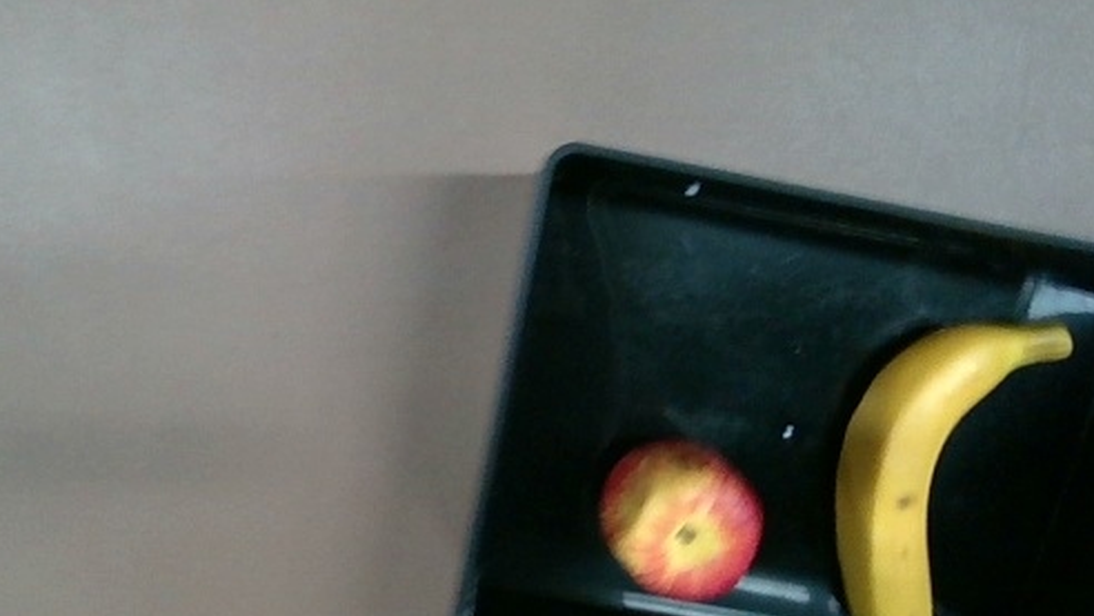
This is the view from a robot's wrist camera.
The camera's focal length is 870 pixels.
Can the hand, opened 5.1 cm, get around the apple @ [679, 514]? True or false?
False

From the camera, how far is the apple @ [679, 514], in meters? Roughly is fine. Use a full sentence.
From where the picture was taken, the apple @ [679, 514] is about 0.39 m away.

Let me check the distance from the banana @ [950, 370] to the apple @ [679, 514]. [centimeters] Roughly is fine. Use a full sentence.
The vector from the banana @ [950, 370] to the apple @ [679, 514] has a length of 15 cm.

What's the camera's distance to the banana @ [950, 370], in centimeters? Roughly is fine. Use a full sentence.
The estimated depth of the banana @ [950, 370] from the camera is 40 cm.

